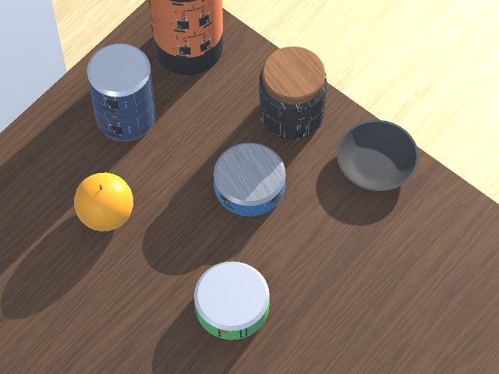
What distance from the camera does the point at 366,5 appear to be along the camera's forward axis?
2.77 metres

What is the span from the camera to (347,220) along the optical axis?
1.65m

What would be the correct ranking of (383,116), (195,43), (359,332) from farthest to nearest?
(383,116)
(195,43)
(359,332)

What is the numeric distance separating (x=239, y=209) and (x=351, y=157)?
15.6 centimetres

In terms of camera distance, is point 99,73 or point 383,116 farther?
point 383,116

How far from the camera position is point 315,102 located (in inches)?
64.29

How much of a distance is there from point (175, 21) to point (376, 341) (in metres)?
0.44

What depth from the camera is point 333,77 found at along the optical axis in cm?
269.3

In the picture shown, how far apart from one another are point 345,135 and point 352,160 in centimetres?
3.1

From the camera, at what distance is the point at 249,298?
5.118ft

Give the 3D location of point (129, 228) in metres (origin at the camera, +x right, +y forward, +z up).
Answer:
(-0.141, 1.640, -0.049)

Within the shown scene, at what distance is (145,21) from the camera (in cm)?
178.1

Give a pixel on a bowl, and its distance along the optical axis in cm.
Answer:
[377, 155], 168.3 cm

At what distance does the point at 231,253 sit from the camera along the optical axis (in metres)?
1.62

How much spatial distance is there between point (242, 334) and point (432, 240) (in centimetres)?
25.6

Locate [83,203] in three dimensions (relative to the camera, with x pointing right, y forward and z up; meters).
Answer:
(-0.190, 1.594, -0.019)

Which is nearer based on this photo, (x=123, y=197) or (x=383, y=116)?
(x=123, y=197)

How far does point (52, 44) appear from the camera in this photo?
229.7cm
